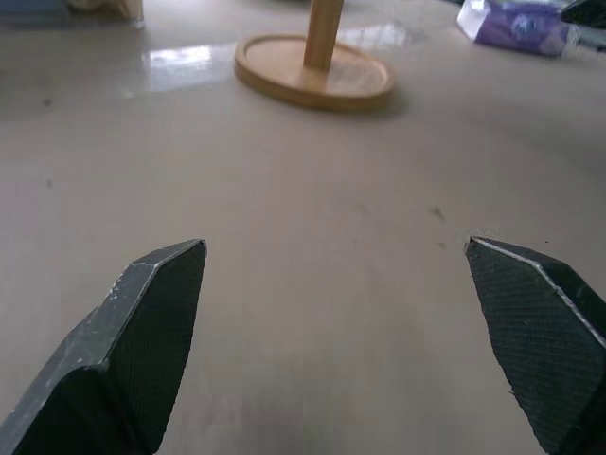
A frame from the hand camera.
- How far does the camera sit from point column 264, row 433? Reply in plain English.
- The z-distance from the camera to point column 264, row 433 is 10.8 cm.
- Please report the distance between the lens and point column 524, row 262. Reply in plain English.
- Looking through the camera, point column 524, row 262 is about 7.6 cm away.
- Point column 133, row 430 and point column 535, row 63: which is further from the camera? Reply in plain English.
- Of point column 133, row 430 and point column 535, row 63, the camera is farther from point column 535, row 63.
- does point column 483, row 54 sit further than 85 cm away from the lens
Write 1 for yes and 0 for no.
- 0
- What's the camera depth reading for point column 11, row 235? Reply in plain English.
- In this image, the depth of point column 11, row 235 is roughly 15.4 cm.
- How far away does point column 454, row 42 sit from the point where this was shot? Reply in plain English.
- The depth of point column 454, row 42 is 54.8 cm.
